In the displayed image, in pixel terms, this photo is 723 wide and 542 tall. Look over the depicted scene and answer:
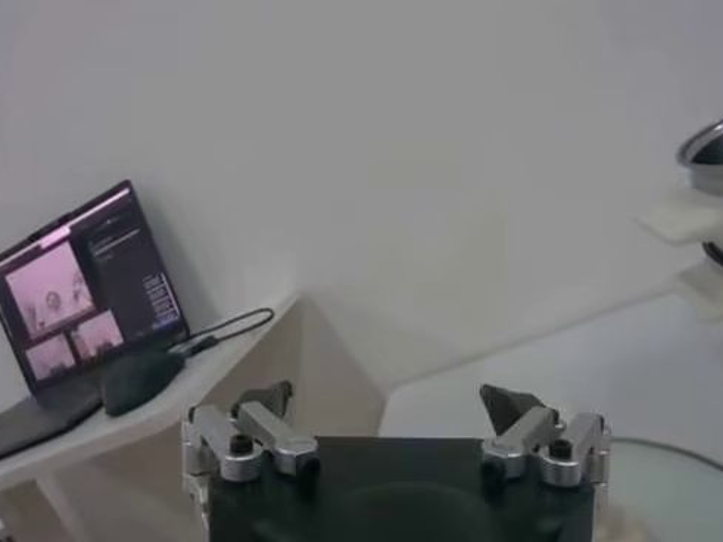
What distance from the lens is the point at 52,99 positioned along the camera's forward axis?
28.50 inches

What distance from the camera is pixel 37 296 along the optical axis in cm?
79.2

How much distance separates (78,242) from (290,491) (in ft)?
2.48

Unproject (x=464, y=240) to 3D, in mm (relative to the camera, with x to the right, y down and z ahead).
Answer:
(140, -41, 659)

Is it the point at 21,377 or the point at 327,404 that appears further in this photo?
the point at 21,377

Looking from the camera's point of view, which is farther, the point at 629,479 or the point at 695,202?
the point at 629,479

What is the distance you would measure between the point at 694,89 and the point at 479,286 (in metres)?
0.35

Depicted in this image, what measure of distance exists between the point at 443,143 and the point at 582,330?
0.31 metres

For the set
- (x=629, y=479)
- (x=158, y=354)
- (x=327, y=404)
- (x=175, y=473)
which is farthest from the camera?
(x=175, y=473)

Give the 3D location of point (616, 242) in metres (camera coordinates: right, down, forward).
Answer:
(0.330, -0.037, 0.619)

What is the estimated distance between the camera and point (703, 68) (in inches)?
21.69

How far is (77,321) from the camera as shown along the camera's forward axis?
0.78 m

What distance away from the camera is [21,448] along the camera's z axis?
1.738ft

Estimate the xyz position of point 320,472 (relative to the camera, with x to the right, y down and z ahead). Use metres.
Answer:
(-0.013, 0.062, 0.150)

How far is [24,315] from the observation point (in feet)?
2.64

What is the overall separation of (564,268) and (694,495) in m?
0.34

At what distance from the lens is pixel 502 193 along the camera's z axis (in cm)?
63.2

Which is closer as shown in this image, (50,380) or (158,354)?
(158,354)

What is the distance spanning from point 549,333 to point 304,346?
36.1 cm

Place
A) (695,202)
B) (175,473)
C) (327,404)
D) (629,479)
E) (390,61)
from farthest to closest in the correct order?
(175,473), (327,404), (390,61), (629,479), (695,202)

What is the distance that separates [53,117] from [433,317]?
2.104 feet

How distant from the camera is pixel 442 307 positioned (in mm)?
689

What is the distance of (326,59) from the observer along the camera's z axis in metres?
0.63
